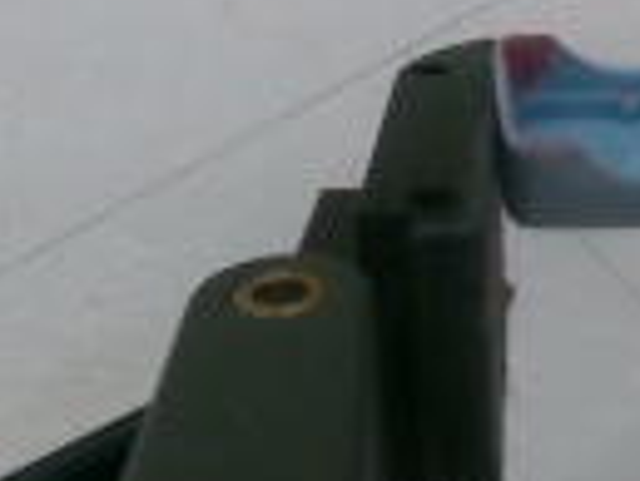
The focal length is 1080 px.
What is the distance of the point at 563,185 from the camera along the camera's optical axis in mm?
76

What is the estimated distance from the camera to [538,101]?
0.083 meters

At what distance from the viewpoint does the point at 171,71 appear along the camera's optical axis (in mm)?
197

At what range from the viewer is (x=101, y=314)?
17.1 cm

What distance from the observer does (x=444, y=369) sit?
7.4cm

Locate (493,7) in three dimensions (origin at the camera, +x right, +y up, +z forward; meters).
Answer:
(0.032, 0.042, 0.193)

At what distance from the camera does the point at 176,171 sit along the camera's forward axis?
18.4 cm

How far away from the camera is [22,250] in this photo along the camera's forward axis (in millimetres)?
181

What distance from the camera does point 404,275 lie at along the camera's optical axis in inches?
2.83

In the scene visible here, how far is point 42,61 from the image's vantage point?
0.203 metres
